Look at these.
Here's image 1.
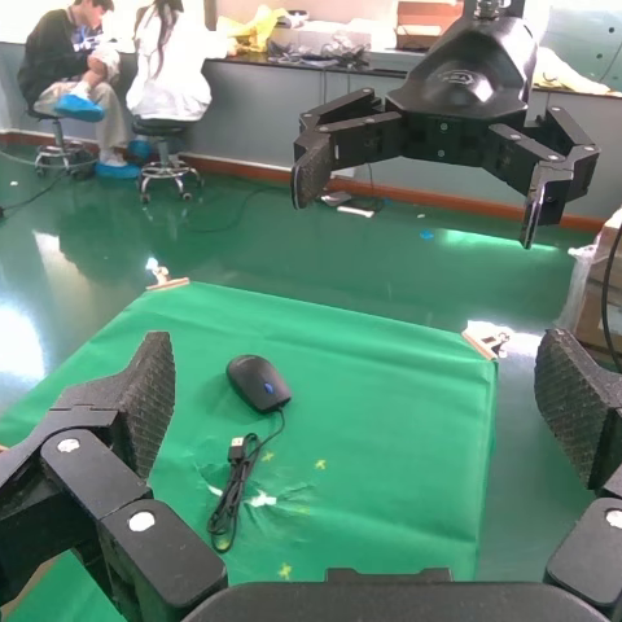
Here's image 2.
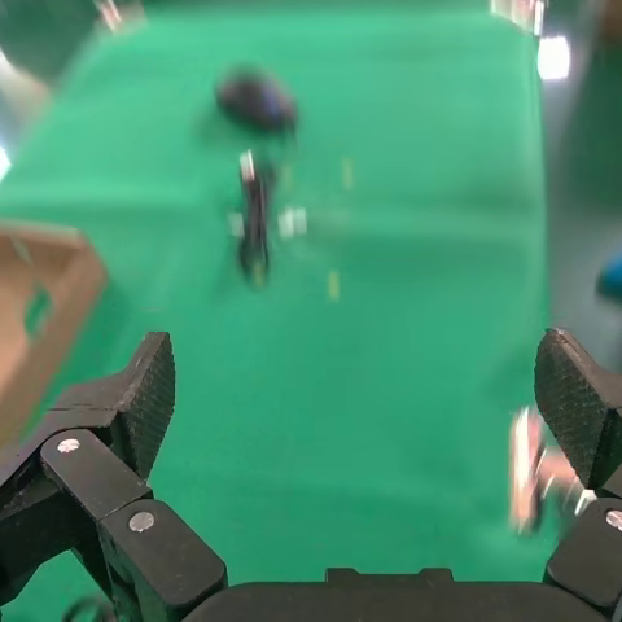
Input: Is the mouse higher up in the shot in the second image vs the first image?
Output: yes
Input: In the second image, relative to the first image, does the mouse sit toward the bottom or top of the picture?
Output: top
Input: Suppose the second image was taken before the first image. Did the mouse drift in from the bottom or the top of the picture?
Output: the top
